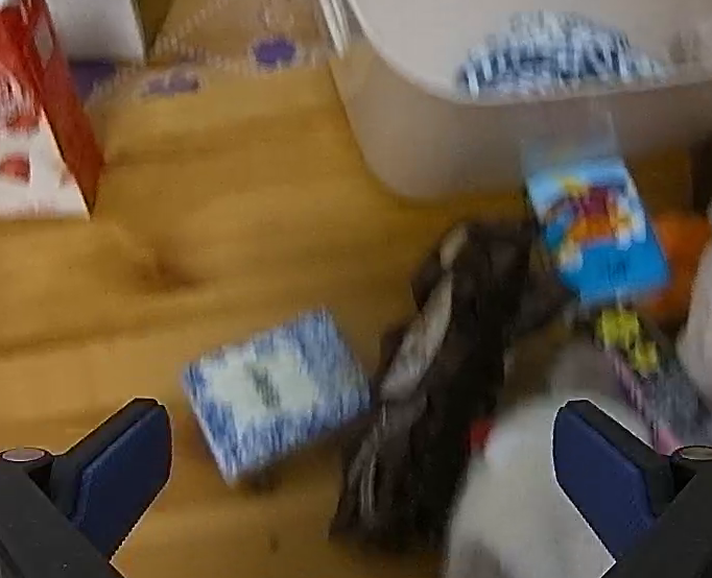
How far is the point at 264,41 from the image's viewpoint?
418mm

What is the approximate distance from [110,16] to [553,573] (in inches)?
13.36

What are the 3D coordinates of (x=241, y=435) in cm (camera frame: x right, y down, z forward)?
(-4.1, 5.3, 27.5)

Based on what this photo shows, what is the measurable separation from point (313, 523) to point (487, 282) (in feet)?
0.355

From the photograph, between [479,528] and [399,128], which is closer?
[479,528]

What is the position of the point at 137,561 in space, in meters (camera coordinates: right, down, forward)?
(-0.081, 0.102, 0.271)

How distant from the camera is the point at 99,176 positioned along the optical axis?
14.50 inches

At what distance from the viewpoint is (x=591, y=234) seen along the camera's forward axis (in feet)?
1.033

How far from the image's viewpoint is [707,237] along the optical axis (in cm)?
31.5

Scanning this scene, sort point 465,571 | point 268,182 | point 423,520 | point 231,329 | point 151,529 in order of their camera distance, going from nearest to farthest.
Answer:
point 465,571 < point 423,520 < point 151,529 < point 231,329 < point 268,182

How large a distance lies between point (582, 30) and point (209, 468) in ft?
0.805

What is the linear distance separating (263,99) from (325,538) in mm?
225

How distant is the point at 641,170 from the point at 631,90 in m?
0.117

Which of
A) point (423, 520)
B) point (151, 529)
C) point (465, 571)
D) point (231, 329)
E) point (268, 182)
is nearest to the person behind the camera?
point (465, 571)

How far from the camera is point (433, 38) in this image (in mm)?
382

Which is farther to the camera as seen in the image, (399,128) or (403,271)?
(403,271)

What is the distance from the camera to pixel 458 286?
27.3cm

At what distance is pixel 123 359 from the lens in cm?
31.7

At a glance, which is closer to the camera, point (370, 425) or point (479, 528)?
point (479, 528)

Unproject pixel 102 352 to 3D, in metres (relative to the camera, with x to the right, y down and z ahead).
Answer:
(-0.107, 0.028, 0.319)

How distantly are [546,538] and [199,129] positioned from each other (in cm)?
26.2

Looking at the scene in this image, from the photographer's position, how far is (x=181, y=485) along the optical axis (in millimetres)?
287

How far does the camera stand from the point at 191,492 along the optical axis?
28.6cm
